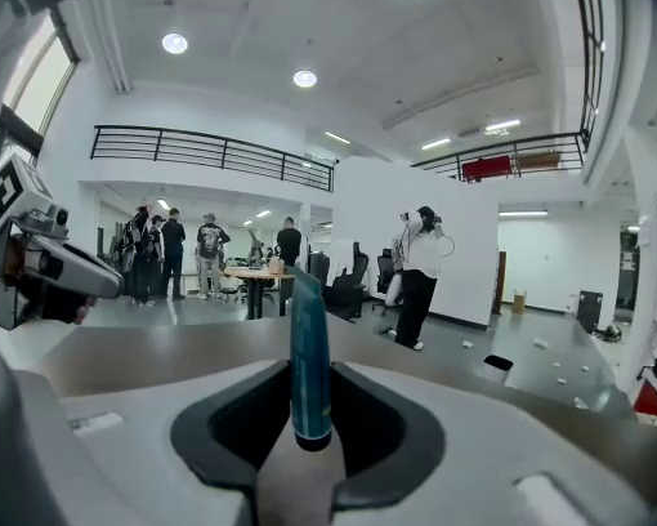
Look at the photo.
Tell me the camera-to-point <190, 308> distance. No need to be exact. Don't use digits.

two hundred seventy-six centimetres

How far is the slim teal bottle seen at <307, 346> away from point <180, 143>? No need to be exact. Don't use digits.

five hundred twelve centimetres

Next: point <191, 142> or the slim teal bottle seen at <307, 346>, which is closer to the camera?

the slim teal bottle seen at <307, 346>

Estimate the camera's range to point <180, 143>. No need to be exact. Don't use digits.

three hundred fifteen centimetres

